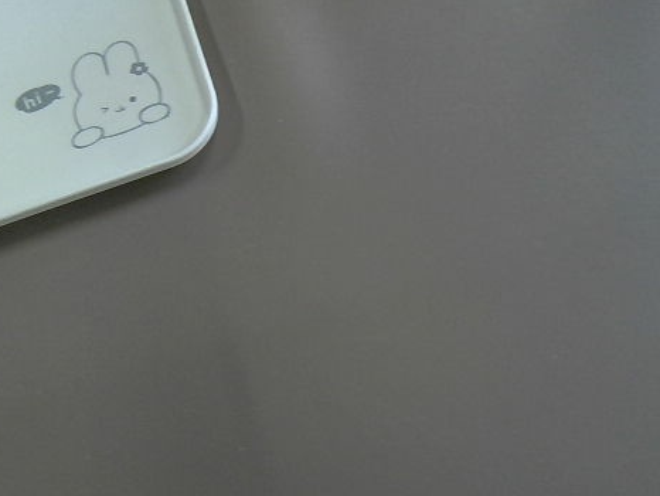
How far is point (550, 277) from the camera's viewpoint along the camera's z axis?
325 mm

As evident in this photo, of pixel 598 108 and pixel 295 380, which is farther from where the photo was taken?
pixel 598 108

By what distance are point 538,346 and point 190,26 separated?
26.6 cm

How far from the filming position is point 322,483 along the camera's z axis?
1.004 ft

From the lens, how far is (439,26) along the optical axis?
1.253ft

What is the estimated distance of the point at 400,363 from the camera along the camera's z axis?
320mm

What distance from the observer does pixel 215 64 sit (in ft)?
1.29

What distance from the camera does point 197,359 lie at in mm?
334

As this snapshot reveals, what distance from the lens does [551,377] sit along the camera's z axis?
309 millimetres

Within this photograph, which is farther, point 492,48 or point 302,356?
point 492,48

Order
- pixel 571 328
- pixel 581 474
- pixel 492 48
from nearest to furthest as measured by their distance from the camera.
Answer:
pixel 581 474
pixel 571 328
pixel 492 48

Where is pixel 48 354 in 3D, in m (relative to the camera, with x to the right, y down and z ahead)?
(-0.147, 0.056, 0.345)

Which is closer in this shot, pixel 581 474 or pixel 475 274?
pixel 581 474

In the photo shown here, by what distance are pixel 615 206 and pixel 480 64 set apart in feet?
0.35

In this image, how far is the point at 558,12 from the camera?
0.38 m

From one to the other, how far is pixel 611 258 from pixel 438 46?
153mm

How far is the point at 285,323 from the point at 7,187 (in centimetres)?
18.2

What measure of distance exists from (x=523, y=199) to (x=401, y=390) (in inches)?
4.62

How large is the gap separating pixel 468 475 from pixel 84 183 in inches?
10.12

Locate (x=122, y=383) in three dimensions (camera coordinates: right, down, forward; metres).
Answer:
(-0.105, 0.069, 0.335)

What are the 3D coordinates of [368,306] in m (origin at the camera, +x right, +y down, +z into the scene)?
(0.020, 0.030, 0.332)

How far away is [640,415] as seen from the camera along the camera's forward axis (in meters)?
0.30

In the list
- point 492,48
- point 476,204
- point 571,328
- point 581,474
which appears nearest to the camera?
point 581,474
